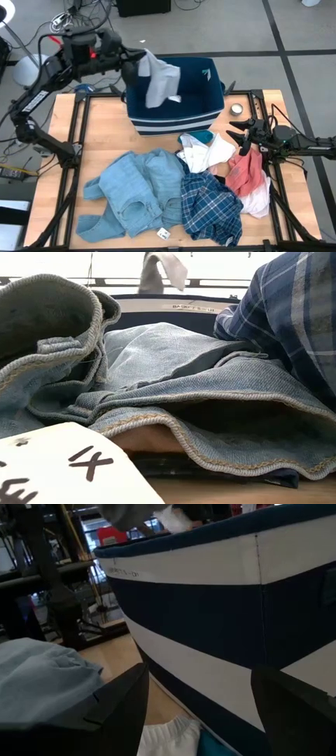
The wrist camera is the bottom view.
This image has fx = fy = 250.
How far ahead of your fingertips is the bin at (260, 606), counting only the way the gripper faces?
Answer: Still 0.051 metres.
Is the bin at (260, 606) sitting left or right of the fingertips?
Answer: right
